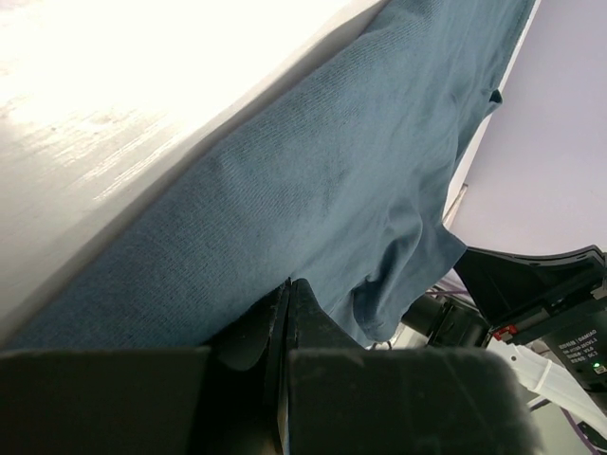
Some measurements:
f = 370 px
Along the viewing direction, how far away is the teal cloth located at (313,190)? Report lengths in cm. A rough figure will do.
12 centimeters
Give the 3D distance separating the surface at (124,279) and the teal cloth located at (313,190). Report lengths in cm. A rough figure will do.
7 centimeters
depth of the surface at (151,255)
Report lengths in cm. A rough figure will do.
8 centimeters
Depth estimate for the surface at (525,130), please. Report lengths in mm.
620 millimeters
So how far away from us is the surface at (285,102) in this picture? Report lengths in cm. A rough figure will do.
9 centimeters
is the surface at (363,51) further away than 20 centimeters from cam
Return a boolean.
false
